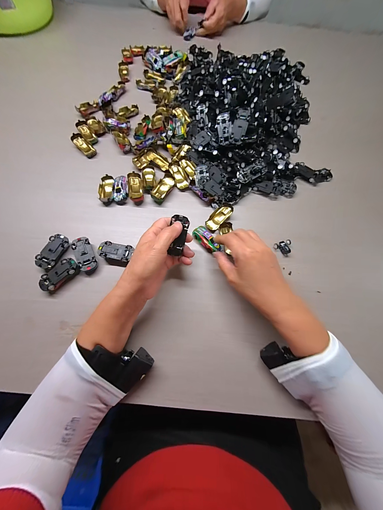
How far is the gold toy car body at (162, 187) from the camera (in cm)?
39.3
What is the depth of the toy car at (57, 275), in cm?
32.2
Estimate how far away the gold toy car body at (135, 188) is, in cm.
39.1
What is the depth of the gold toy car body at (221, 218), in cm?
37.4
